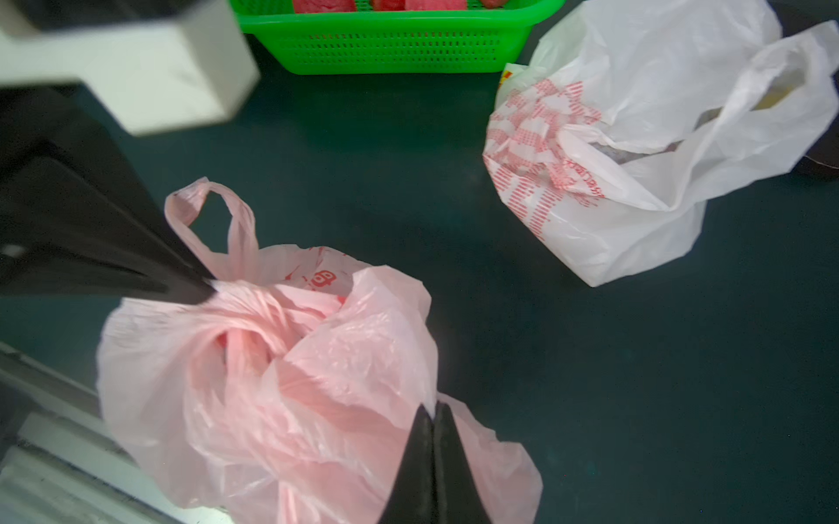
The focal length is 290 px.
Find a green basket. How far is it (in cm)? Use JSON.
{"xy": [470, 40], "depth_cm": 32.1}
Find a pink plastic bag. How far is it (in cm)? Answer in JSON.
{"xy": [333, 375], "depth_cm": 12.1}
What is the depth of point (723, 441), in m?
0.26
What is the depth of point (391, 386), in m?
0.11
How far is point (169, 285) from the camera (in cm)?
13.8
